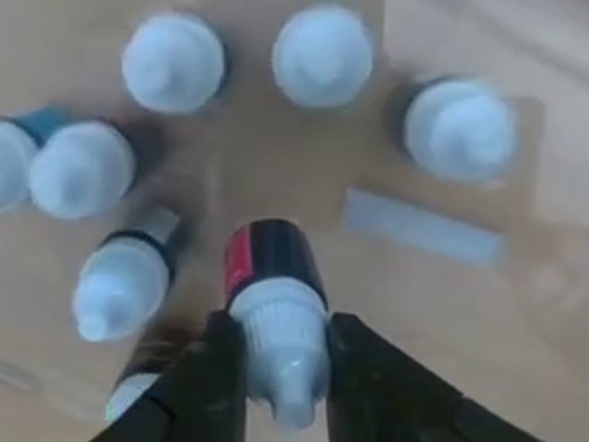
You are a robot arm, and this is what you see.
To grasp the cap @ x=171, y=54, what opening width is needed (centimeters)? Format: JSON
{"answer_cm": 1.9}
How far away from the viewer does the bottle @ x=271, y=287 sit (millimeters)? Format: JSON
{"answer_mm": 107}
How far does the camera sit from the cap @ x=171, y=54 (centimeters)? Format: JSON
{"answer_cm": 11.0}
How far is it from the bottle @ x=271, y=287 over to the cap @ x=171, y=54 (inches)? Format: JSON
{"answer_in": 1.7}
